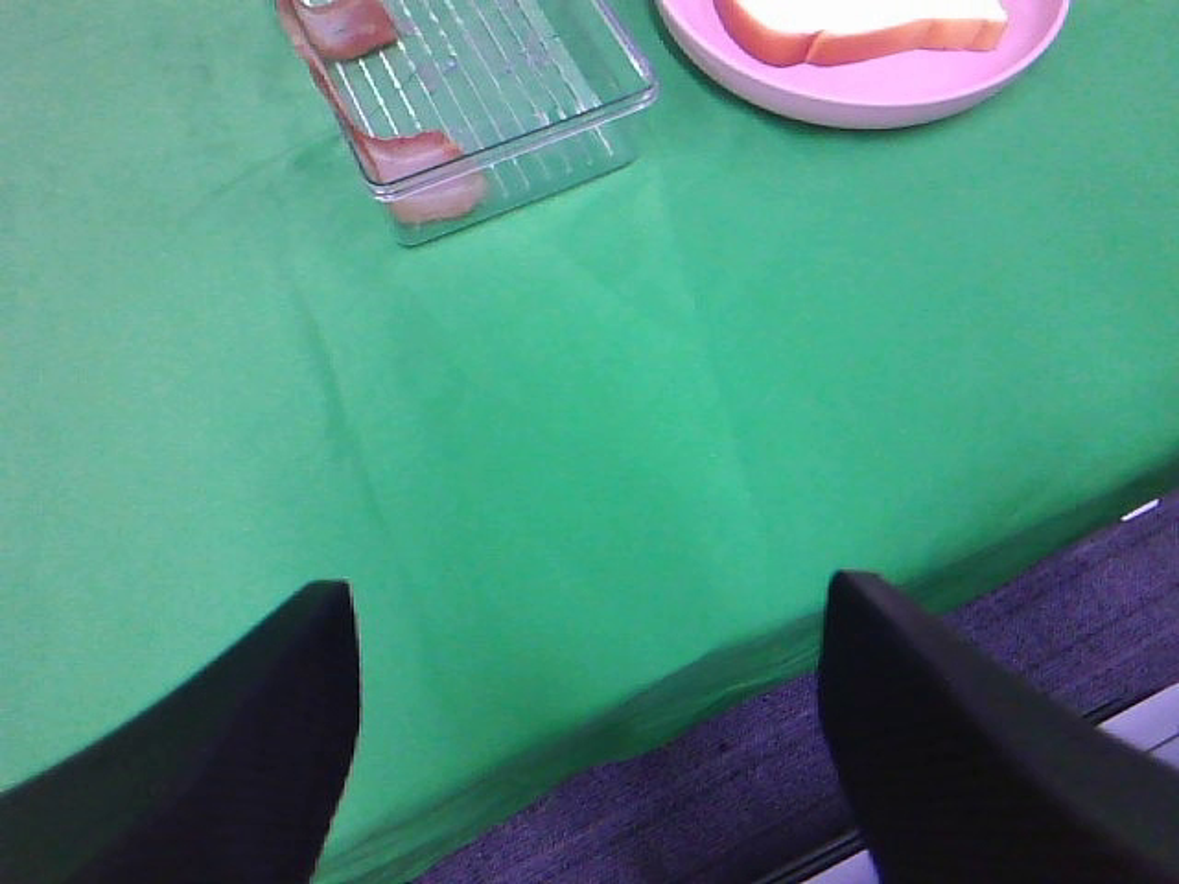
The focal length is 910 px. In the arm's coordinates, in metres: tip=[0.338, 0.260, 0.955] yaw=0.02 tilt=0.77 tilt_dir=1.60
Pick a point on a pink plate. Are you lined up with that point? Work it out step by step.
Pink plate: pixel (910, 87)
Where the gripper would land if it went straight down: (569, 736)
Offset right in the image ≈ 0.161 m
Offset up in the image ≈ 0.302 m
Image right, in the arm's axes = (cos(yaw), sin(yaw)) = (cos(0.02), sin(0.02)) = (1.000, 0.020)
Image up, in the arm's axes = (-sin(yaw), cos(yaw)) = (-0.020, 1.000)
Move = offset right × image right + offset up × image up = 0.161 × (1.000, 0.020) + 0.302 × (-0.020, 1.000) = (0.155, 0.305) m
Goal = tip + move = (0.338, 0.260) + (0.155, 0.305) = (0.493, 0.565) m
Distance to move = √(0.155² + 0.305²) = 0.342 m
Lined up (within 0.02 m)? 0.342 ≥ 0.02, so no
